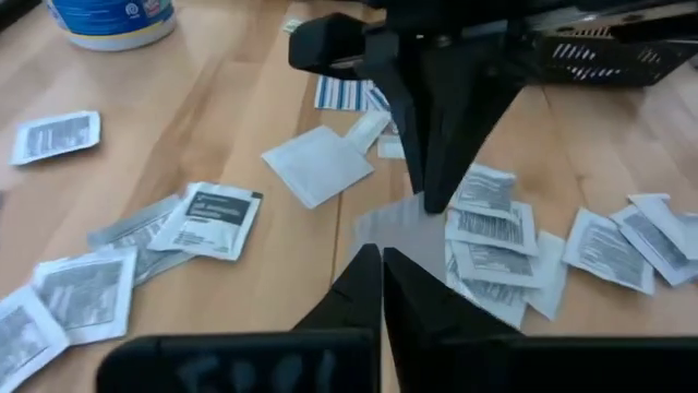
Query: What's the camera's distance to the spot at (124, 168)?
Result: About 9.9 inches.
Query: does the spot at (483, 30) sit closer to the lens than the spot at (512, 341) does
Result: No.
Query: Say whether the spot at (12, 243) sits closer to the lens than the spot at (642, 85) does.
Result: Yes.
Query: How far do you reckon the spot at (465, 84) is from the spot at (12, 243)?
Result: About 10.6 inches.
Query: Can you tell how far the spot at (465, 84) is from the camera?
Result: About 5.7 inches.
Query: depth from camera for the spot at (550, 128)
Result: About 11.9 inches.
